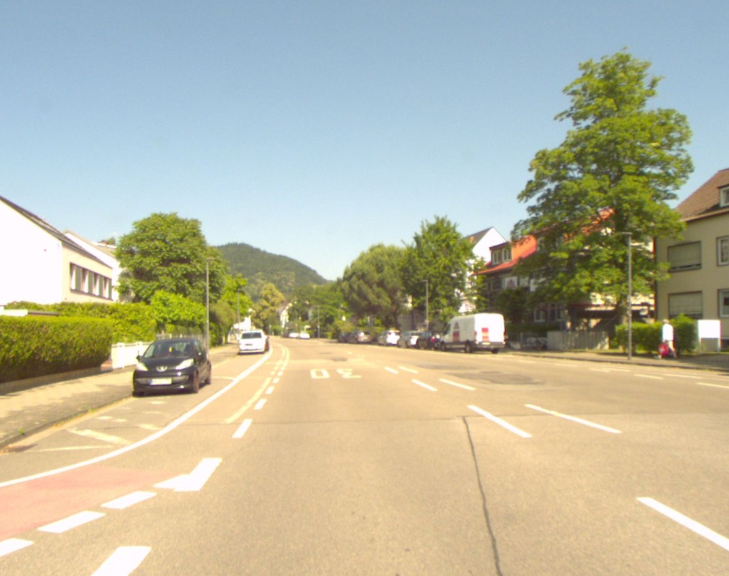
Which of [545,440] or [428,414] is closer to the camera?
[545,440]

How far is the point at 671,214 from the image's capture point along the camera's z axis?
103ft

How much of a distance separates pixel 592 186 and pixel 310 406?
25372 mm

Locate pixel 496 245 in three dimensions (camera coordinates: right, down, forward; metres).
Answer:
(14.61, -4.64, 66.93)

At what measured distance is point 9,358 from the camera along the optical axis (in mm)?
12795

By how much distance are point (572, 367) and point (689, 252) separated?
50.2ft

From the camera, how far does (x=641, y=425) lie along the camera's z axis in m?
9.57

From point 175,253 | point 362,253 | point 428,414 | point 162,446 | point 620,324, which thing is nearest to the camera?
point 162,446

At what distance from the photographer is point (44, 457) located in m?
7.71

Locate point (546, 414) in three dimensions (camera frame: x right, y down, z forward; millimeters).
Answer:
(3296, 2354, 10741)

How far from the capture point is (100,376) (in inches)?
765

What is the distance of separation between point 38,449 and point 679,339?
1051 inches

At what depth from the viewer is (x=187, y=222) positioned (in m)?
46.2

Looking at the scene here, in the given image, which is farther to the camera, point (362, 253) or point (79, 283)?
point (362, 253)

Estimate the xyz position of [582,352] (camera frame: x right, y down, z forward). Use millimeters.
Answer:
(12356, 3838, 33959)

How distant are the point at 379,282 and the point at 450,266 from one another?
1219cm

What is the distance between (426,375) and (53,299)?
22964 mm

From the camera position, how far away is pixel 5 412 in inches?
440

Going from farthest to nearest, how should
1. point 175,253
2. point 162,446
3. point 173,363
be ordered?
point 175,253 > point 173,363 > point 162,446

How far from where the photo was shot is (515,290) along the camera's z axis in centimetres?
4478

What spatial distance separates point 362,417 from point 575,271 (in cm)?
3071

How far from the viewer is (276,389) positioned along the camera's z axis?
15.9 meters

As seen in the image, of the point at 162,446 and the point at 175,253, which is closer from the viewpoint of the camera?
the point at 162,446
